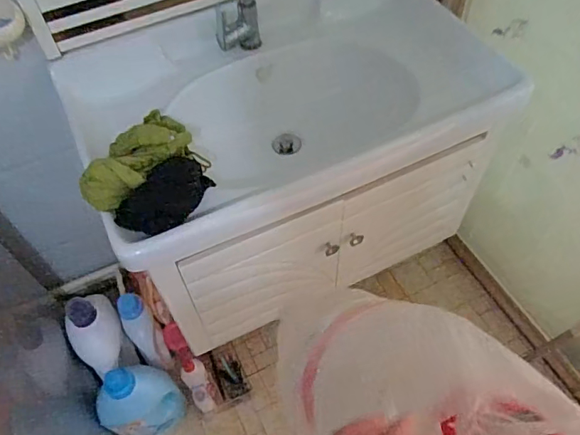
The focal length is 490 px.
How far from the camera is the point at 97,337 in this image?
1.186m

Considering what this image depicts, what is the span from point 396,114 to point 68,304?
87.3cm

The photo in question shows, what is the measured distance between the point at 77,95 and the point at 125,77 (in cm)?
9.9

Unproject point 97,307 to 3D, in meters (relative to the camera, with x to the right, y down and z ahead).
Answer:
(-0.474, 0.222, 1.189)

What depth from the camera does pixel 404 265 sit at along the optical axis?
1536 millimetres

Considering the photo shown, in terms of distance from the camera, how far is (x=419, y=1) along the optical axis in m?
1.092

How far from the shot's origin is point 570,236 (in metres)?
1.130

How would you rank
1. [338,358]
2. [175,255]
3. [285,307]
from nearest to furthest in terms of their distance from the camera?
[338,358] < [175,255] < [285,307]

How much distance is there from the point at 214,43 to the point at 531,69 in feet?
2.182

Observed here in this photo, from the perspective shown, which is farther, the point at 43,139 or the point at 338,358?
the point at 43,139

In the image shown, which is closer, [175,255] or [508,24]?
[175,255]

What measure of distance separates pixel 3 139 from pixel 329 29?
2.538ft

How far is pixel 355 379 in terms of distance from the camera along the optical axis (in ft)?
1.695

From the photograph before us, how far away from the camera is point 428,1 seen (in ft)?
3.574

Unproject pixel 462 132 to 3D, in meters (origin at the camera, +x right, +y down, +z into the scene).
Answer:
(0.345, -0.170, 1.003)

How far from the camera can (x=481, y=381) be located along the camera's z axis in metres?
0.446

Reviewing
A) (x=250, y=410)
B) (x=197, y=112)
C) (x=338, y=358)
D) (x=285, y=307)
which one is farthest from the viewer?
(x=250, y=410)

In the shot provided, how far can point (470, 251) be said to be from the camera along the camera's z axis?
1477 millimetres

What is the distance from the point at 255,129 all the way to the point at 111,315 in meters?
0.588

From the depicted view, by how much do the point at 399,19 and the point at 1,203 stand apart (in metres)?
1.001

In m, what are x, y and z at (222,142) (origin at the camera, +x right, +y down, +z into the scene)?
(-0.147, -0.161, 1.061)

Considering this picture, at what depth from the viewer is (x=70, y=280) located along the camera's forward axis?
4.311ft
